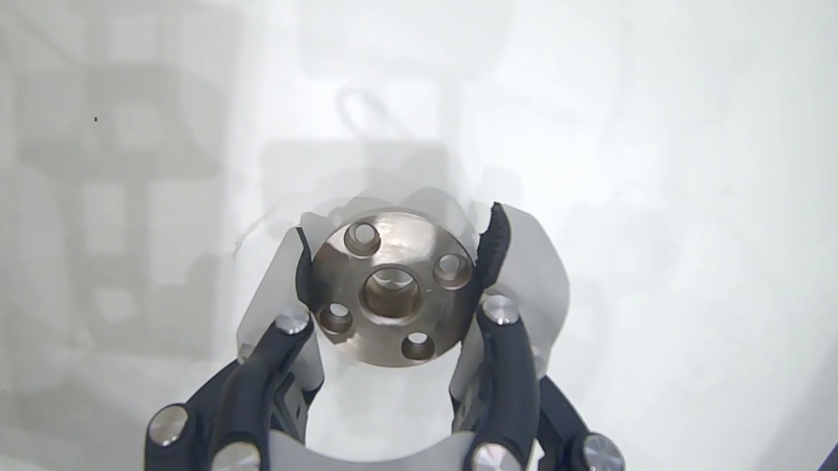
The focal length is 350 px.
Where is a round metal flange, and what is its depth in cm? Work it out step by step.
Location: (394, 292)
Endpoints: (313, 292), (472, 283)
Apparent span = sqrt((472 - 313)^2 + (292 - 283)^2) = 159 px
Real span: about 4.5 cm
Depth = focal length * real span / apparent span = 350 * 4.5 / 159 = 9.9 cm
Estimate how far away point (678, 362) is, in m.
0.15
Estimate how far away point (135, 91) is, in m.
0.12
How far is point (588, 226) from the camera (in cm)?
13.3
